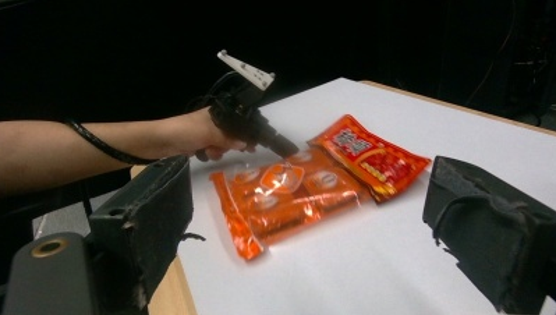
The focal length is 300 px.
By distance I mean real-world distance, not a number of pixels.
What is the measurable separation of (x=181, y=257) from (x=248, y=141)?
17.9 cm

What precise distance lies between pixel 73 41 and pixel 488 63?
1674 mm

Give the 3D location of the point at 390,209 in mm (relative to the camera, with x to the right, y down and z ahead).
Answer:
(130, 60, 348)

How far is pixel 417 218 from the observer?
330 millimetres

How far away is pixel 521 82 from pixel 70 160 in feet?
6.325

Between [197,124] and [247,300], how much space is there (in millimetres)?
242

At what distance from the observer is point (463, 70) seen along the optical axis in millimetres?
1441

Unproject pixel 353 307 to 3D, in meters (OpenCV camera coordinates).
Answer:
(0.064, 0.128, 0.257)

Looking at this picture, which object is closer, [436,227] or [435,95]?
[436,227]

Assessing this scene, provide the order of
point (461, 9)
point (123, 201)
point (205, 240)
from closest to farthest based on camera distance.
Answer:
point (123, 201) → point (205, 240) → point (461, 9)

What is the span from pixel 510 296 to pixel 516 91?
1.920 m

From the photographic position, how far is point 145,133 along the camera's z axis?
41.1 centimetres

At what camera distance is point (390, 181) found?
1.205ft

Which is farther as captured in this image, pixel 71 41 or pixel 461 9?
pixel 461 9

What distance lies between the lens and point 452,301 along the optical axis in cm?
24.6

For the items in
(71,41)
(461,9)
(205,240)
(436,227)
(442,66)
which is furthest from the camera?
(442,66)

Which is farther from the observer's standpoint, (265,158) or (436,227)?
(265,158)

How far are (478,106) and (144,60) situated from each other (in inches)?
61.42

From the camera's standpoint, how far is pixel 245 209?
372 millimetres

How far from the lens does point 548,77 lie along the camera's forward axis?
4.496 feet

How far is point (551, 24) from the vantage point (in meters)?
1.554

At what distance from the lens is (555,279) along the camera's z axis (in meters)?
0.062

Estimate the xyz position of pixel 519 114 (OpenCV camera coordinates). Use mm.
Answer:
(1254, -221, 1566)
